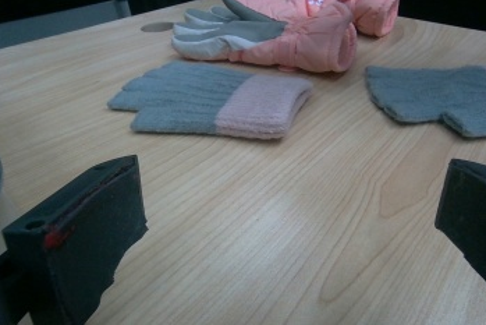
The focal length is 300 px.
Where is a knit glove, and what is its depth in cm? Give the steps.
Location: (188, 98)
Opposite edges: (118, 94), (301, 105)
Size in pixels = sqrt((301 - 118)^2 + (105 - 94)^2) = 183 px
Real size ≈ 15.7 cm
Distance from the camera = focal length * real size / size in pixels = 300 * 15.7 / 183 = 25.7 cm
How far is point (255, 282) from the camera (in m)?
0.134
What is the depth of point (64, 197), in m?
0.065
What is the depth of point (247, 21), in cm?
31.6
